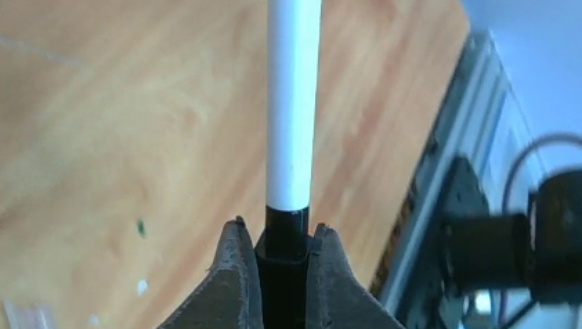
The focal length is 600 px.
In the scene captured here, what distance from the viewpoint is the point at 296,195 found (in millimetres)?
118

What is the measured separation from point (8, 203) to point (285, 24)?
0.505ft

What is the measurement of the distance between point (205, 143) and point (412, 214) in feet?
0.713

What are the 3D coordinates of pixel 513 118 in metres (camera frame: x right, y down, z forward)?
(0.260, -0.054, 0.697)

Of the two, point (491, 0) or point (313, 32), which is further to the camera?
point (491, 0)

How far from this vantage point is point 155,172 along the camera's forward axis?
270 mm

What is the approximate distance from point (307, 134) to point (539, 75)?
65.5cm

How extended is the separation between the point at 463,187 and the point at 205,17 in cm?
30.6

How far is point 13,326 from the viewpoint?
0.208 metres

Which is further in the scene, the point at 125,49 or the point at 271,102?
the point at 125,49

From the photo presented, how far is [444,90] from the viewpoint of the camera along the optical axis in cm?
54.9

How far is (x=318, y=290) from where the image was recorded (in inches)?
3.88

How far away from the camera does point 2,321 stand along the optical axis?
0.676ft

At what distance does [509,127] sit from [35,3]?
0.563 meters

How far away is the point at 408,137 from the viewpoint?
47.4 centimetres

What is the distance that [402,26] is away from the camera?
49.9 cm

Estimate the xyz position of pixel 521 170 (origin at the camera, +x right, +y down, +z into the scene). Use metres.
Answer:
(0.264, 0.007, 0.680)

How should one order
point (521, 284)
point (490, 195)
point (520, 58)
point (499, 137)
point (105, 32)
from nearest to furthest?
point (105, 32) < point (521, 284) < point (490, 195) < point (499, 137) < point (520, 58)

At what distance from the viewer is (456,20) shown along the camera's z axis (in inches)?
23.92

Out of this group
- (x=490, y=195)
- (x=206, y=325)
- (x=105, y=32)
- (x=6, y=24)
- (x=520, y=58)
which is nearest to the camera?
(x=206, y=325)

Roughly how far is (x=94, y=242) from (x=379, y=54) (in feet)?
0.951

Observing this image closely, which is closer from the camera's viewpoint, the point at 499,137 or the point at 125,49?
the point at 125,49

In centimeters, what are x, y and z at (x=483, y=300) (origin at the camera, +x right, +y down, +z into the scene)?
(16.6, 11.7, 51.4)
